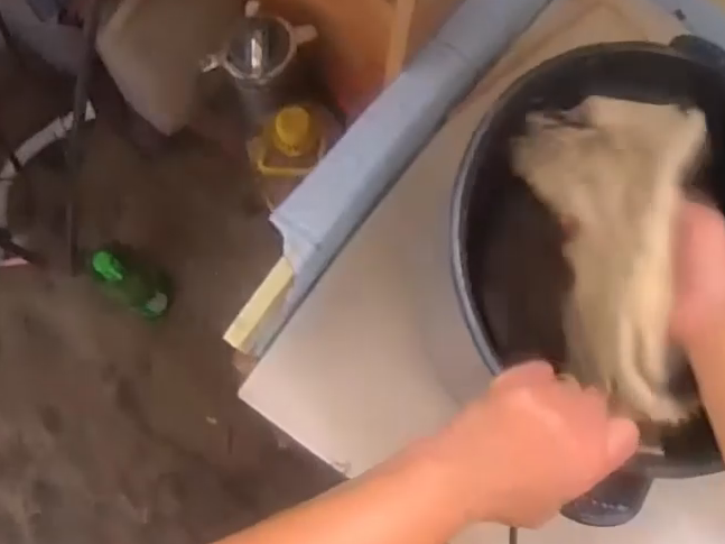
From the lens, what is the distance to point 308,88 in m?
1.00

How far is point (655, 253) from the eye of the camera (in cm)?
36.0

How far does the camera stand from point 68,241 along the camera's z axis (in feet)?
3.92

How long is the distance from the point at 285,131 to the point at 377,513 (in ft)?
2.14

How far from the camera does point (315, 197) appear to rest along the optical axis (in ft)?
1.75

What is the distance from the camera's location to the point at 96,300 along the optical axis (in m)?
1.22

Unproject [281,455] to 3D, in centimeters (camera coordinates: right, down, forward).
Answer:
(-15.0, 31.6, 118.0)

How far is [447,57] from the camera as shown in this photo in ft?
1.83

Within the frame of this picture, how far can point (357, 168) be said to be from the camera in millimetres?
540

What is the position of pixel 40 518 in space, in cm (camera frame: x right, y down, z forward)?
(-61.5, 43.4, 112.1)

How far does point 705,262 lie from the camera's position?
368 millimetres

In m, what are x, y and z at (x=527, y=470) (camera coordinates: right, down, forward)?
(0.082, 0.102, 0.338)

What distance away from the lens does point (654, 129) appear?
370 millimetres
